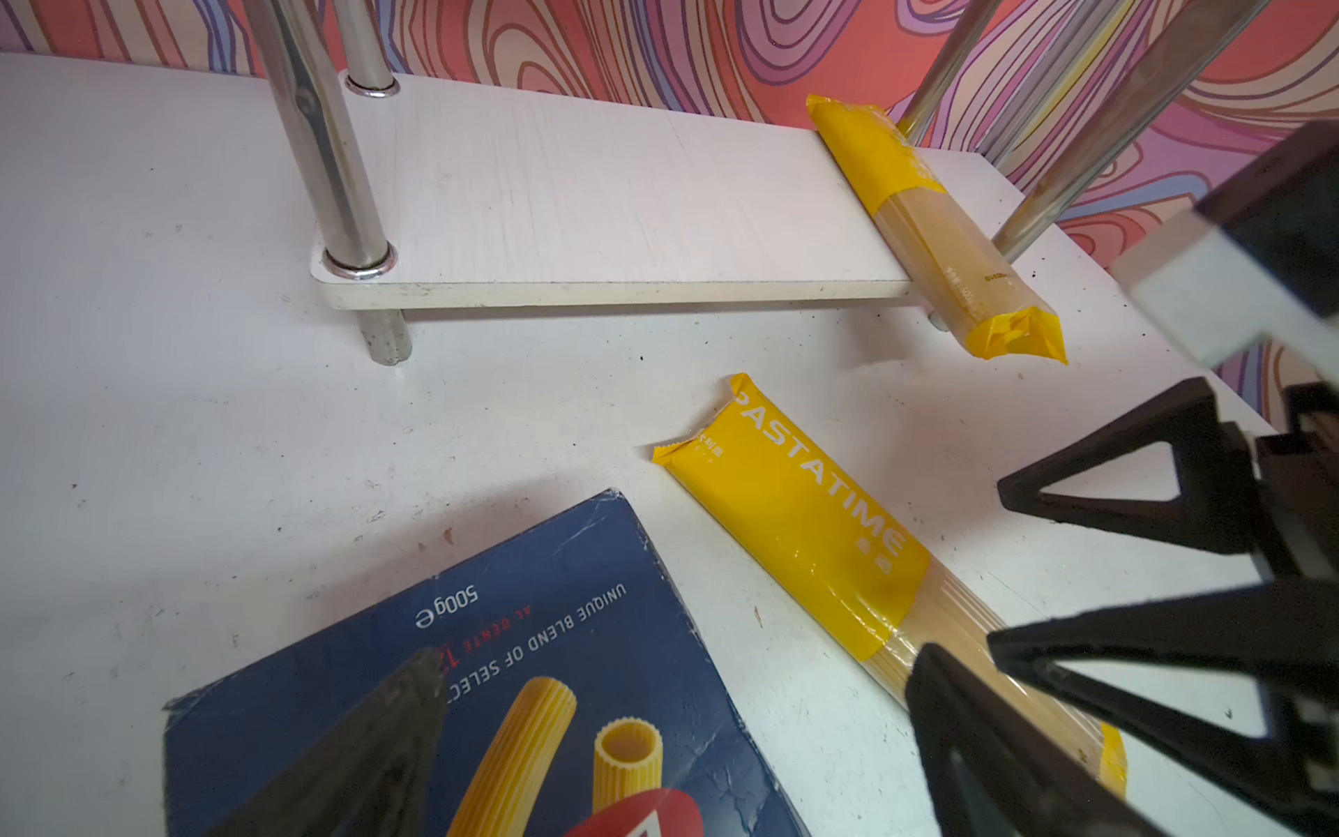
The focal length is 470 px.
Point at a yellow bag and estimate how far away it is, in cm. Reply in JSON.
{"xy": [890, 602], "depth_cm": 24.0}
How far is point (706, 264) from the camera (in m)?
0.297
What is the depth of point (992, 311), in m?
0.298
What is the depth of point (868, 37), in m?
0.578
